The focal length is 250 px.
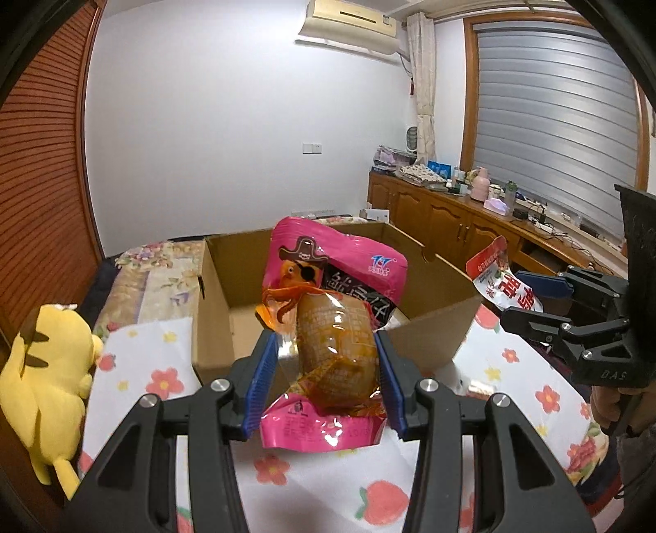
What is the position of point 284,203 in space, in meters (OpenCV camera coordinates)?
(-0.356, -0.589, 2.084)

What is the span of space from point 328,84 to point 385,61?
2.201 ft

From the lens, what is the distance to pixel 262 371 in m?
0.09

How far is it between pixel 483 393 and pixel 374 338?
0.834 ft

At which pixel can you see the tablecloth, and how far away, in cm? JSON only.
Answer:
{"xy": [135, 386], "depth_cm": 22.8}

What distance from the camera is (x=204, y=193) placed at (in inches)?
69.05

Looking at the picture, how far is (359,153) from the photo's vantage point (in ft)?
6.90

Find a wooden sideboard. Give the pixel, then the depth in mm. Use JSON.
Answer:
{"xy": [472, 230], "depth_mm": 1329}

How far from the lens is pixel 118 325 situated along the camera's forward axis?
1.793 ft

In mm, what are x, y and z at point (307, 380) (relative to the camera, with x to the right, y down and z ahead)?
(-8, 43, 94)

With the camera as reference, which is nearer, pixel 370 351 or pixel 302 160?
pixel 370 351

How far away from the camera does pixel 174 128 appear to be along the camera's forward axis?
1.39 metres

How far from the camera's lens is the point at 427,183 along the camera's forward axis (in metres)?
1.65

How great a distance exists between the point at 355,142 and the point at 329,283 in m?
2.25

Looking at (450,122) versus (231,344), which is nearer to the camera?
(231,344)

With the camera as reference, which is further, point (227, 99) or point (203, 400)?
point (227, 99)

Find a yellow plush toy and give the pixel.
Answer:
(45, 381)

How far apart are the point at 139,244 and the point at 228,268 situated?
1964 mm

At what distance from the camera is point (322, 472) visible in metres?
0.18

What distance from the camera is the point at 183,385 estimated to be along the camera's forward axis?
0.816 ft

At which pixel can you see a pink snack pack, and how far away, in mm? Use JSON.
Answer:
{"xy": [334, 328], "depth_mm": 102}

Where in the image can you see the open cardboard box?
[213,328]
